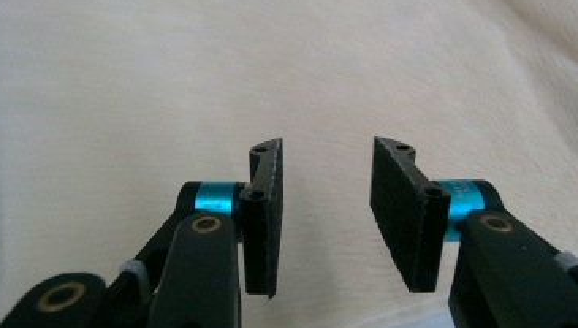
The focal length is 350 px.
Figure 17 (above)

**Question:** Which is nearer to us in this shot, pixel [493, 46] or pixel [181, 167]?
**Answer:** Pixel [181, 167] is the nearer one.

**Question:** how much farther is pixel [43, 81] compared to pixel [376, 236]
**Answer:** 24 mm.

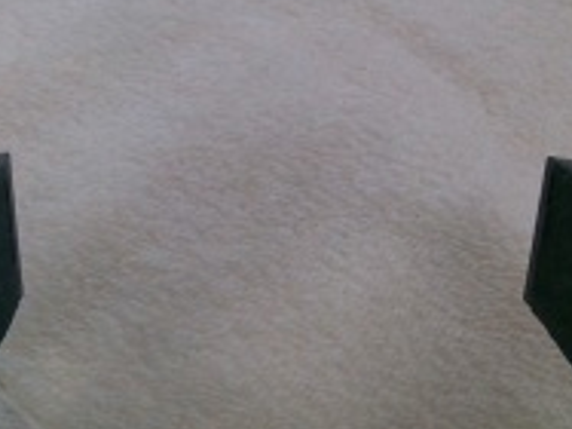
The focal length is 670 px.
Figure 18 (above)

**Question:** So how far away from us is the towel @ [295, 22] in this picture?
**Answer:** 162 mm from the camera.

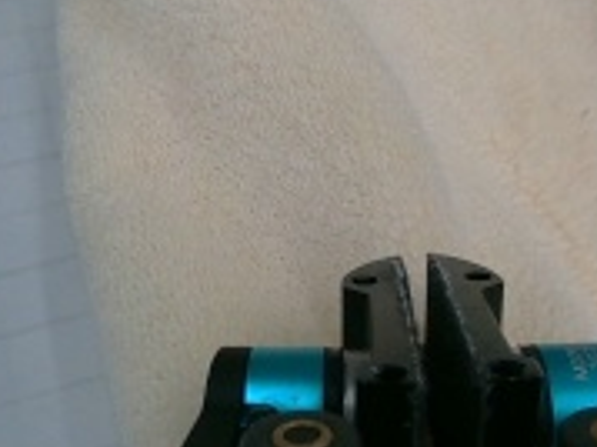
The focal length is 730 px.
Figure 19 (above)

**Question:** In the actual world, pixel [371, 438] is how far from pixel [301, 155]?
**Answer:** Roughly 120 mm in a straight line.

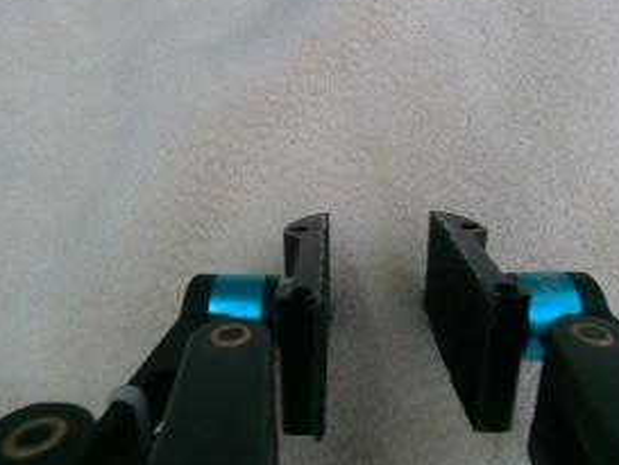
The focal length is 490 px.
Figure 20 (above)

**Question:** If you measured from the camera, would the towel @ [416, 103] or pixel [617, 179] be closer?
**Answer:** Pixel [617, 179] is closest.

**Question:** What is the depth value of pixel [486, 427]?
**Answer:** It's roughly 80 mm from the lens.

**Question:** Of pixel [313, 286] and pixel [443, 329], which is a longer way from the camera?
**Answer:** It would be pixel [443, 329].

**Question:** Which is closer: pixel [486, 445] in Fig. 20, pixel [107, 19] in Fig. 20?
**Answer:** Pixel [486, 445] in Fig. 20 is nearer.

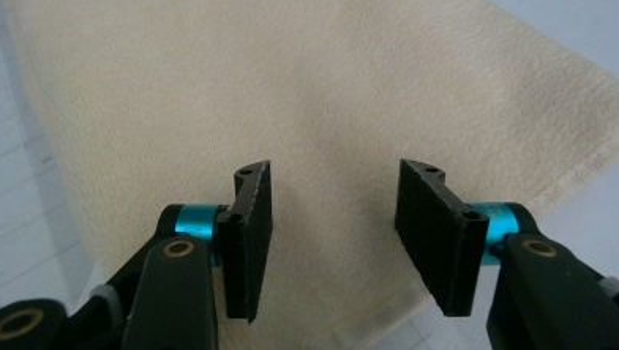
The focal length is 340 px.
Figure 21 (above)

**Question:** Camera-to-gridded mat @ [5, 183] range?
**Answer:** Approximately 138 mm.

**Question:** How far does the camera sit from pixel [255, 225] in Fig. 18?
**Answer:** Looks like 126 mm.

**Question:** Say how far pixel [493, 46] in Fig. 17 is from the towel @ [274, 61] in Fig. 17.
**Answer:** I'd say 133 mm.

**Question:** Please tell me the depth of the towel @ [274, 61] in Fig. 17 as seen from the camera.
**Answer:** Looks like 187 mm.

